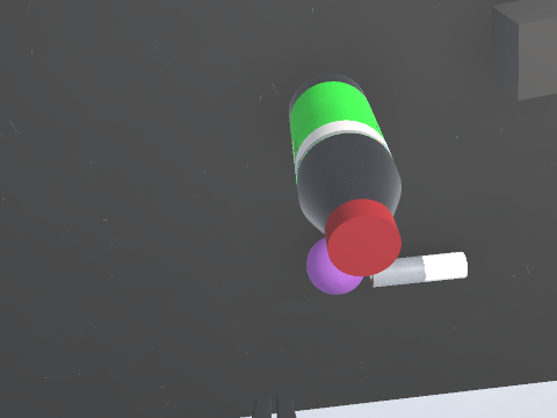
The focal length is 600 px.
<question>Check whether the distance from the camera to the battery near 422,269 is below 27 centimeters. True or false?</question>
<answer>false</answer>
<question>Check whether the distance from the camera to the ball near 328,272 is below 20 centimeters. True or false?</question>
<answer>false</answer>
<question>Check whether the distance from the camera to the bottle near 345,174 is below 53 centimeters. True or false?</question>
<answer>true</answer>
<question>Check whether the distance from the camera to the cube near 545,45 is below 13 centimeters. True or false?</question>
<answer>false</answer>
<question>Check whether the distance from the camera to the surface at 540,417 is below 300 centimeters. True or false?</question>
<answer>true</answer>
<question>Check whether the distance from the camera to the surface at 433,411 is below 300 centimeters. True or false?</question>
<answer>true</answer>
